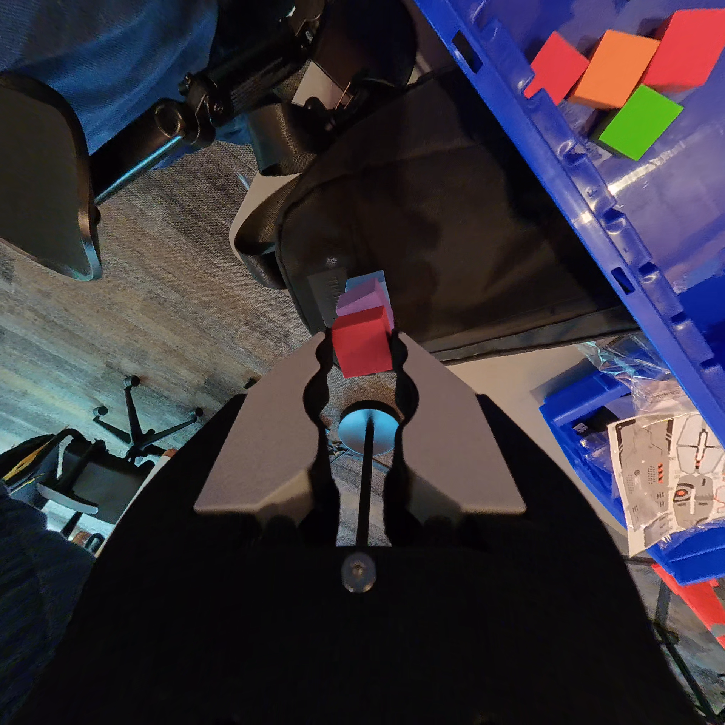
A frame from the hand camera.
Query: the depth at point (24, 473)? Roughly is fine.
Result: 1.27 meters
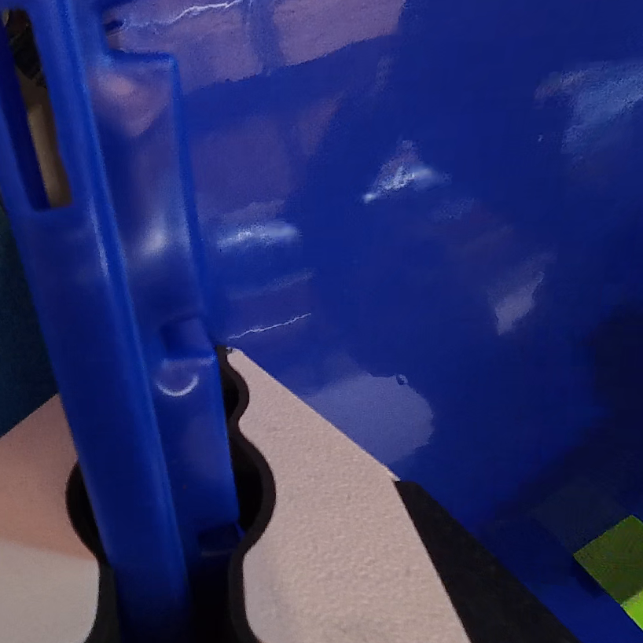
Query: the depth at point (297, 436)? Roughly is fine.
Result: 0.10 meters
